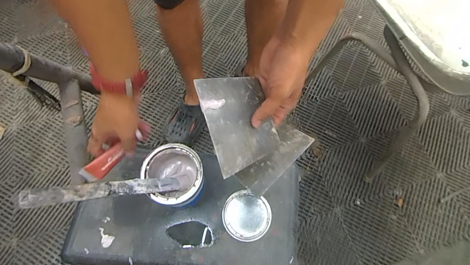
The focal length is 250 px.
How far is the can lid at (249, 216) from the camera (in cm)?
51.9
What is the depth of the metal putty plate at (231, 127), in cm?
37.0
